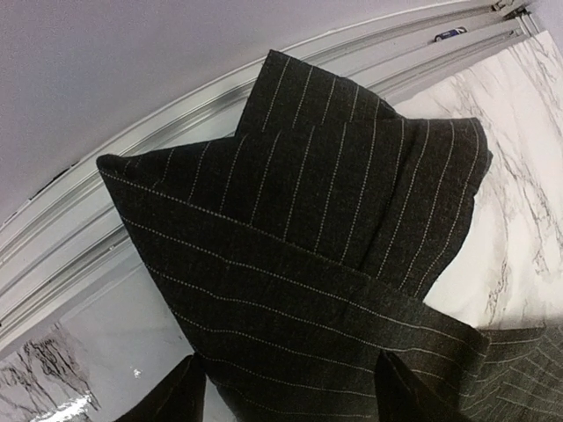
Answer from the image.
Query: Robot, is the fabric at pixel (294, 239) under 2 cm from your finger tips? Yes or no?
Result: No
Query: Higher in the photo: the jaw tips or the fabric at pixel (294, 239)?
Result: The fabric at pixel (294, 239)
